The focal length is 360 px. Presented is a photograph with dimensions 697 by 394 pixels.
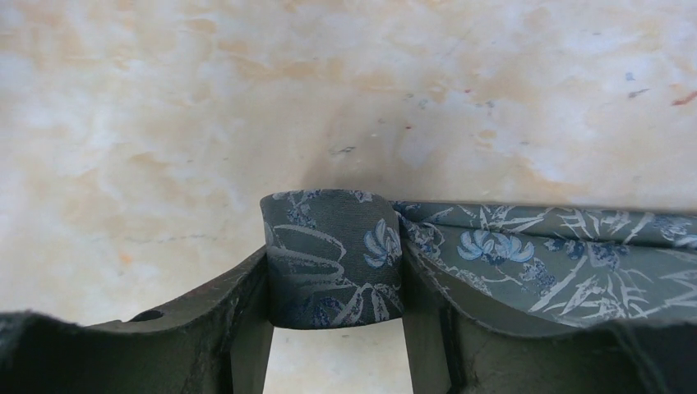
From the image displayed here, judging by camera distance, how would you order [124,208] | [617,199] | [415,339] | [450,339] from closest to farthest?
[450,339], [415,339], [617,199], [124,208]

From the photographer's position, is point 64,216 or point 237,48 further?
point 64,216

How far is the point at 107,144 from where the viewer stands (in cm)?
17.5

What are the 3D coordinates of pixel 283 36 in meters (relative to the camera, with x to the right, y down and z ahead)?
(-0.029, -0.073, 0.158)

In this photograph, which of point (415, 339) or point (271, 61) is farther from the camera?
point (271, 61)

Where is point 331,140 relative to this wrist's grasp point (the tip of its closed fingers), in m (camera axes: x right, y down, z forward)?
(-0.004, -0.047, 0.012)

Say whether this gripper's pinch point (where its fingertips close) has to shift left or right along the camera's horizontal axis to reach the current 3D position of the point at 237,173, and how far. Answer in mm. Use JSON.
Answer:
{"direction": "left", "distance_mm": 49}

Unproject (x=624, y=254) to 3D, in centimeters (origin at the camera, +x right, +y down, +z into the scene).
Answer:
(11.3, 2.3, 14.5)

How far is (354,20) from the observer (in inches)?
6.04

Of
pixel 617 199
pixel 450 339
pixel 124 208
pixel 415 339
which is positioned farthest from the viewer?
pixel 124 208

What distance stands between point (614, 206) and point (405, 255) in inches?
3.84

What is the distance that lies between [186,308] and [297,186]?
0.307ft

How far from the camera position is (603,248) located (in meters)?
0.146

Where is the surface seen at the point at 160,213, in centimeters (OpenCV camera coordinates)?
(-9.4, 0.7, 17.6)

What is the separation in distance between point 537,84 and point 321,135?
0.310 feet

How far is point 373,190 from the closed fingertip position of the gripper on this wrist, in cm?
3.2

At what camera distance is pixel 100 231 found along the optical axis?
18.1 cm

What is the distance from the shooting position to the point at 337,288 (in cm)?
11.3

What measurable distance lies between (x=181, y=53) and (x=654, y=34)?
20.2cm

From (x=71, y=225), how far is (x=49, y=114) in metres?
0.057

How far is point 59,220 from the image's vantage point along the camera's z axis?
0.183m

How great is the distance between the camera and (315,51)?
157mm

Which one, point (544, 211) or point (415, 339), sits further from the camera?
point (544, 211)

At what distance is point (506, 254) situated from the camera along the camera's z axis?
15.1 cm

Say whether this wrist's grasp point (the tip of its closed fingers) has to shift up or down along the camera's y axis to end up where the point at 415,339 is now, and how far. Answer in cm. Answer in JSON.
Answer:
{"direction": "down", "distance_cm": 2.3}

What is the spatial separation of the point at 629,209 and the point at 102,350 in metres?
0.185

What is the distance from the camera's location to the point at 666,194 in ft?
0.484
